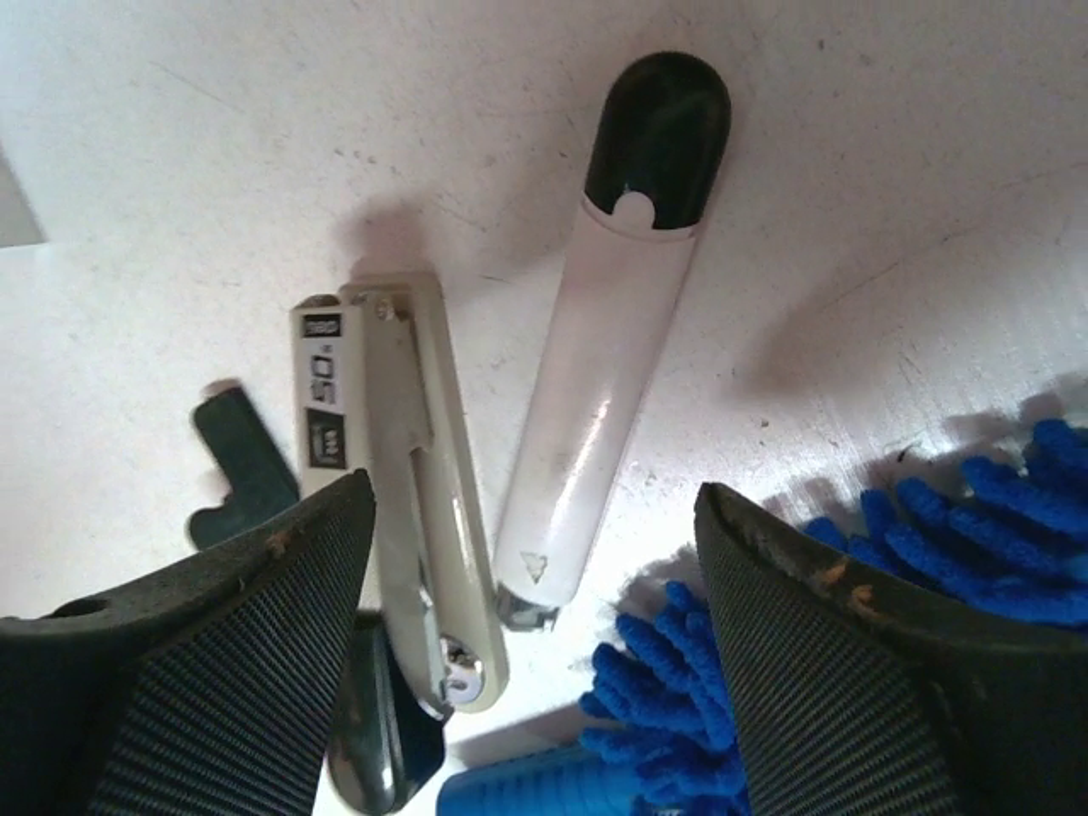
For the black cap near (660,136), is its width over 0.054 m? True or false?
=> False.
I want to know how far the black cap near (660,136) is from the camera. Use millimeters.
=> 139
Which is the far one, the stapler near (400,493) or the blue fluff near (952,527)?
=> stapler
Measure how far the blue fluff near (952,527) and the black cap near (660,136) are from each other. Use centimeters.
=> 10.5
